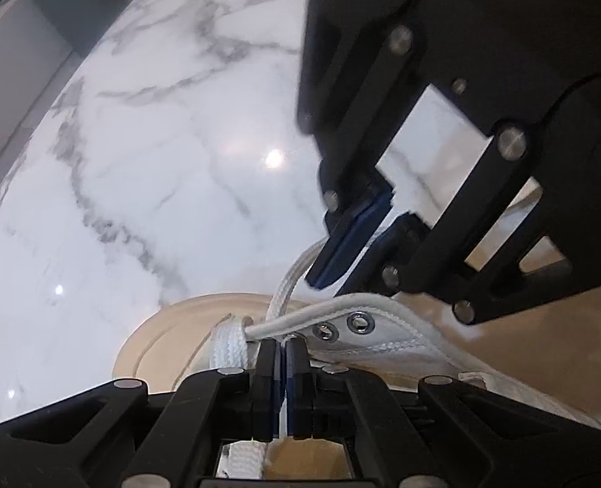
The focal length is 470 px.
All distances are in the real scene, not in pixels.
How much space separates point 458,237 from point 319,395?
0.178 ft

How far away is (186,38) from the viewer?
0.446 m

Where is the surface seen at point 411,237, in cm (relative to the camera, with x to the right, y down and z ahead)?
(3.3, -0.2, 13.8)

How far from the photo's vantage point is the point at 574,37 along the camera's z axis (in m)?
0.080

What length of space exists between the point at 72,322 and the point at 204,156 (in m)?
0.162

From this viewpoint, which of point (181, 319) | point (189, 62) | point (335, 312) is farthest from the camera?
point (189, 62)

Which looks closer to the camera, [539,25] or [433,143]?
[539,25]

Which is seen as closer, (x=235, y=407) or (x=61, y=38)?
(x=235, y=407)

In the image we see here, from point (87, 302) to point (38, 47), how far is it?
1354mm

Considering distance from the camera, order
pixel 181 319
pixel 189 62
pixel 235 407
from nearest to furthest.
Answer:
pixel 235 407 → pixel 181 319 → pixel 189 62

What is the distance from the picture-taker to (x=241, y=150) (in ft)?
1.126

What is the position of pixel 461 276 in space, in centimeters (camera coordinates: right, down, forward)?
(4.5, 0.9, 12.7)

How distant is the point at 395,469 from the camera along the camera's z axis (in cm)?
6.6

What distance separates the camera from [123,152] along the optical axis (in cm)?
39.1

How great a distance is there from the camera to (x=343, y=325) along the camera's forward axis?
0.547 ft

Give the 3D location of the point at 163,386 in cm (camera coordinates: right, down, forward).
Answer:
(-6.2, 6.5, 20.3)

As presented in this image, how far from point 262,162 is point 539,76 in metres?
0.255

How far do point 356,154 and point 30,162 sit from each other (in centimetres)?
43.5

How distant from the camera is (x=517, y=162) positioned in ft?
0.326

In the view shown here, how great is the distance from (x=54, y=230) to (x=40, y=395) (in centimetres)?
14.8

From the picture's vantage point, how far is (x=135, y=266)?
1.069 feet

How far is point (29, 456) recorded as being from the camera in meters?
0.059

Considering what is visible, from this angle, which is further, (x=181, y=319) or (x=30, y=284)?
(x=30, y=284)
